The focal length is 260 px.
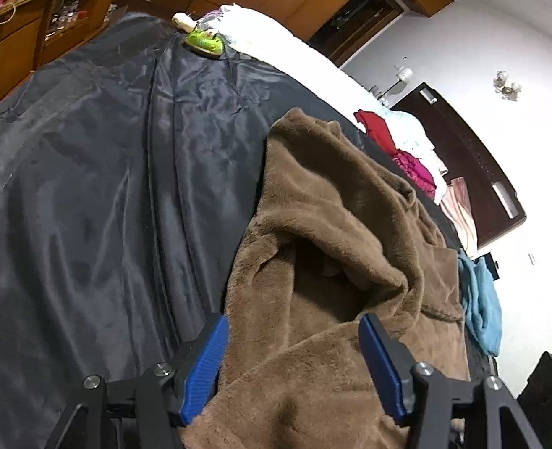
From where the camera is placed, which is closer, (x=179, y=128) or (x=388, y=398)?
(x=388, y=398)

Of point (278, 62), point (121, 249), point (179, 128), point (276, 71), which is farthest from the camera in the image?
point (278, 62)

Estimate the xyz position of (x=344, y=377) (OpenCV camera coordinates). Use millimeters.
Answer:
(48, 110, 157)

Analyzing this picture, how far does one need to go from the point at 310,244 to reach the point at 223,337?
138mm

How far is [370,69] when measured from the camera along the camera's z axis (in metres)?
2.932

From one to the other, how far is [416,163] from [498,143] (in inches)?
42.24

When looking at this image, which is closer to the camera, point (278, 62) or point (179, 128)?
point (179, 128)

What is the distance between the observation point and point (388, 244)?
0.238m

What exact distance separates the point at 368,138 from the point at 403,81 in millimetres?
2418

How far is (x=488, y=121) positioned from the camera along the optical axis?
1500 millimetres

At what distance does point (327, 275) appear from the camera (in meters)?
0.230

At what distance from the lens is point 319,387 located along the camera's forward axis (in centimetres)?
14.8

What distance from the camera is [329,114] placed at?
546mm

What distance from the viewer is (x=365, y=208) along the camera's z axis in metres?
0.255

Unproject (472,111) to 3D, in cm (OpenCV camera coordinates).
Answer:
(172.8, -108.6, 164.7)

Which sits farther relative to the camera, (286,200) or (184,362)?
(286,200)

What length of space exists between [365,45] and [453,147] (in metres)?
2.654

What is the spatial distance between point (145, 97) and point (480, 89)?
269.3cm

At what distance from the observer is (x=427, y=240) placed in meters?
0.479

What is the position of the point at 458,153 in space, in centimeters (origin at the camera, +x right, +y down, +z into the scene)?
(149.8, -64.1, 168.9)

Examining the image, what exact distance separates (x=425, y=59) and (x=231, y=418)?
3.407m

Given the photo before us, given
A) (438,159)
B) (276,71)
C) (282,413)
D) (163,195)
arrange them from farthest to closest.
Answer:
(438,159) → (276,71) → (163,195) → (282,413)

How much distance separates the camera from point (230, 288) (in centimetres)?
17.3
